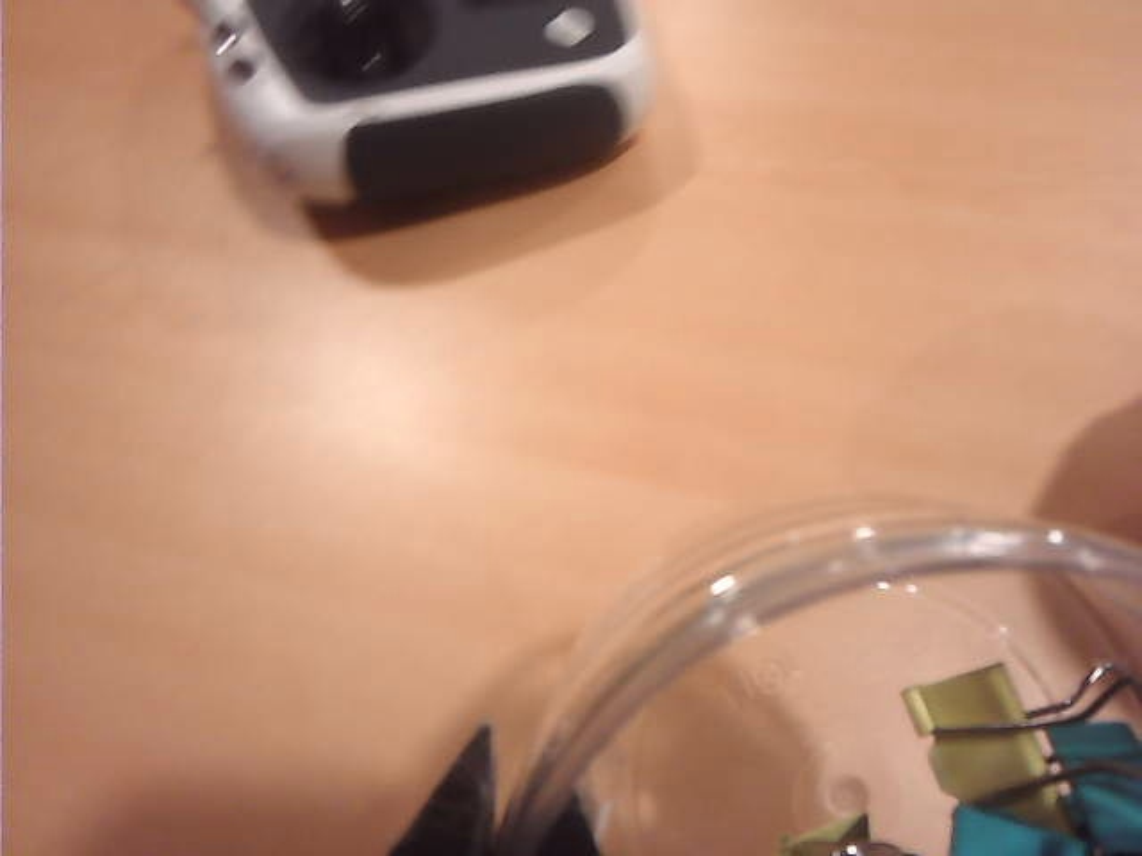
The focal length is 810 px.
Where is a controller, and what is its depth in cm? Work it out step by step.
Position in the image: (366, 98)
Edges: (220, 101), (648, 101)
Span in the image = 648 - 220 = 428 px
Real span: about 14.6 cm
Distance = focal length * real span / span in the image = 810 * 14.6 / 428 = 27.6 cm
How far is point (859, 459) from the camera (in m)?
0.248
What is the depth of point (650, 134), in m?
0.312
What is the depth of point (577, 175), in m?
0.307
